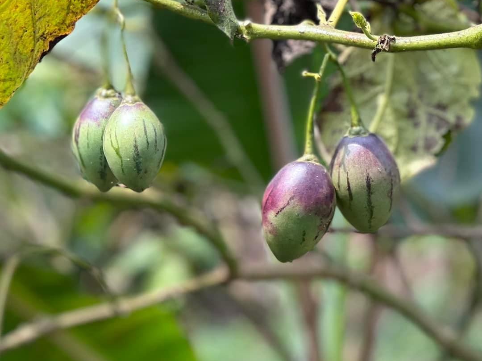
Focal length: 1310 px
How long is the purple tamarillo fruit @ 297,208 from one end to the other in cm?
4.8
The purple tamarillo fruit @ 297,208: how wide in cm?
3.2
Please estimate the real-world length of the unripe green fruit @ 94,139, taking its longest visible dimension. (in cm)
4.3
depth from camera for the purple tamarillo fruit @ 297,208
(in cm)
57.3
